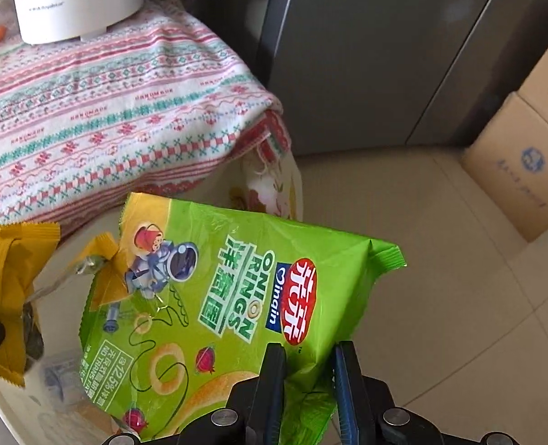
- the spot at pixel (150,86) camera depth (millimetres): 332
- range to the spot at pixel (458,277) (millimetres): 669
- direct distance the spot at pixel (400,30)–the spot at pixel (150,86) (millimetres): 441
- estimated depth of the spot at pixel (394,124) (millimetres): 735
- viewer distance to the spot at pixel (250,424) (millimetres): 61
- camera range to the spot at pixel (400,30) (millimetres): 510
